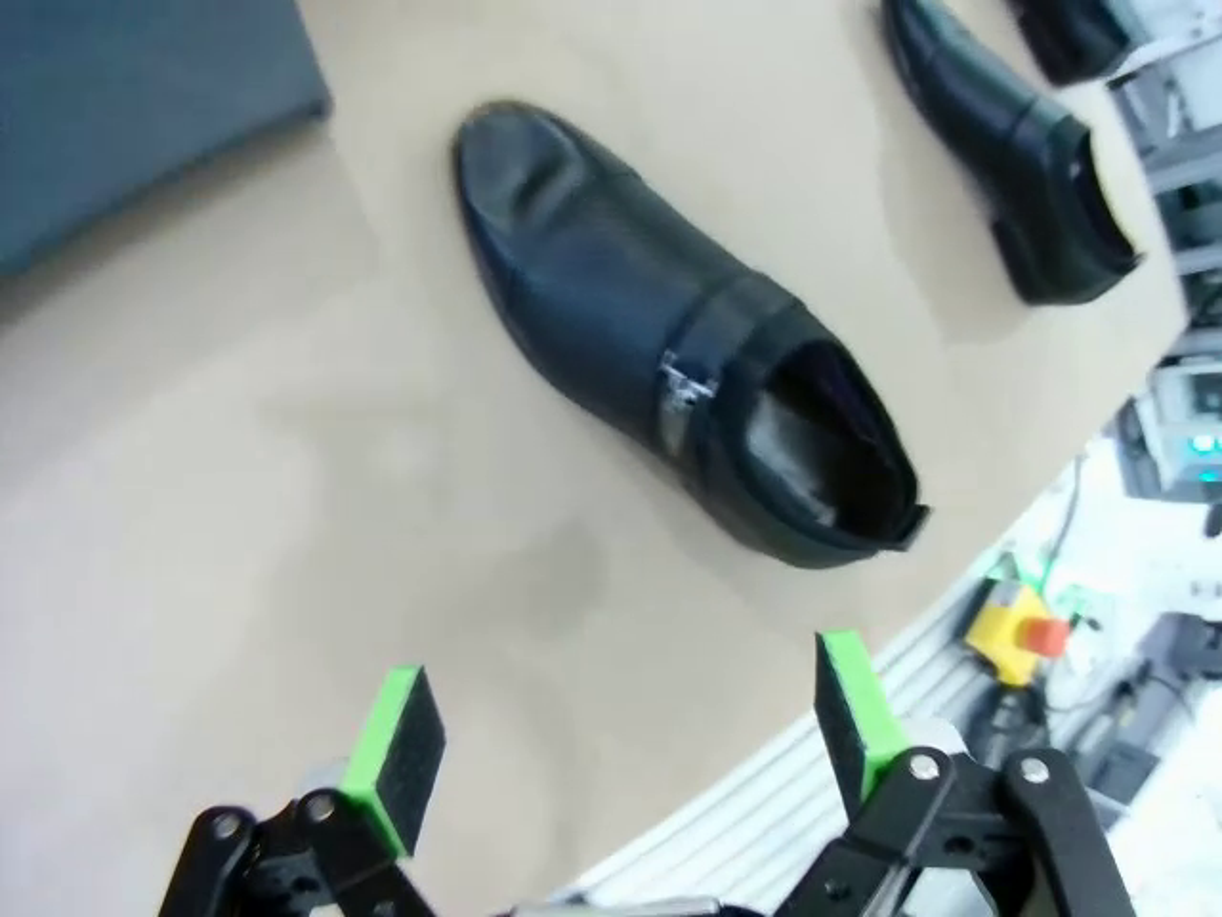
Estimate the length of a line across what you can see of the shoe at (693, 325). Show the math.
Actual size ≈ 8.8 cm
Edge pixels: (612, 424), (742, 266)
Size in the image = √((742 - 612)² + (424 - 266)²) = 205 px
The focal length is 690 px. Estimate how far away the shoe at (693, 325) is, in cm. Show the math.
Depth = focal length × actual size / size in the image = 690 × 8.8 / 205 = 29.6 cm
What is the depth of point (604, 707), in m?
0.334
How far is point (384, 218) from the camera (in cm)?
29.3
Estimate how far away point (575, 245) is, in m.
0.279
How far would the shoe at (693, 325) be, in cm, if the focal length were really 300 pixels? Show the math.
Depth = focal length × actual size / size in the image = 300 × 8.8 / 205 = 12.9 cm
